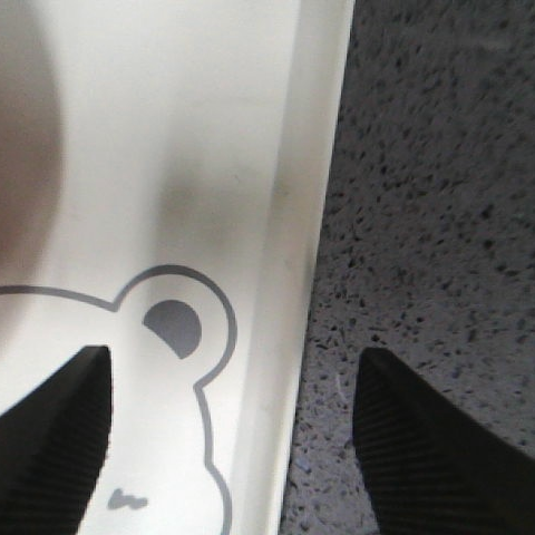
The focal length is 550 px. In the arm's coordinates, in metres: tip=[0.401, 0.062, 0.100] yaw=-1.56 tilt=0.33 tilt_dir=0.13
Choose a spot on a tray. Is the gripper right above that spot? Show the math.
Tray: pixel (161, 133)
Going straight down, the gripper lands at: (241, 350)
Offset right in the picture ≈ -0.023 m
Offset up in the picture ≈ 0.061 m
Picture right, in the arm's axes = (cos(yaw), sin(yaw)) = (cos(-1.56), sin(-1.56)) = (0.011, -1.000)
Picture up, in the arm's axes = (-sin(yaw), cos(yaw)) = (1.000, 0.011)
Move = offset right × picture right + offset up × picture up = -0.023 × (0.011, -1.000) + 0.061 × (1.000, 0.011) = (0.061, 0.024) m
Goal = tip + move = (0.401, 0.062) + (0.061, 0.024) = (0.462, 0.086) m
Distance to move = √(0.061² + 0.024²) = 0.066 m
Lined up (within 0.02 m)? 0.066 ≥ 0.02, so no
